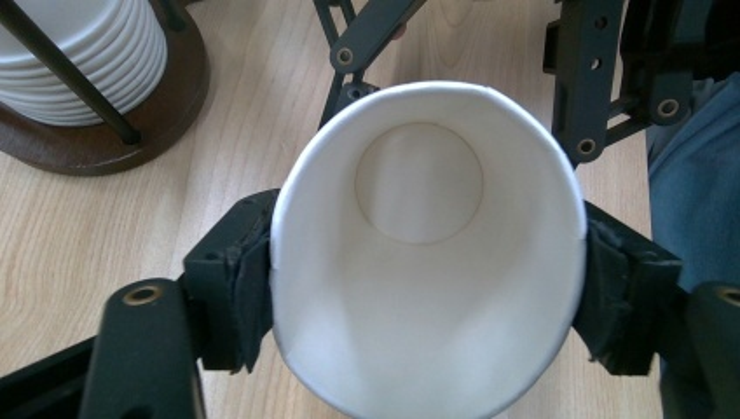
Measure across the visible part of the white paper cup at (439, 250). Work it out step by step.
True size ≈ 6.2 cm
Opposite edges: (271, 250), (583, 250)
Size in pixels = 583 − 271 = 312 px
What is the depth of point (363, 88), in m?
0.12
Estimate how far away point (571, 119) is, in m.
0.11
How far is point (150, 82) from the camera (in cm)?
17.4
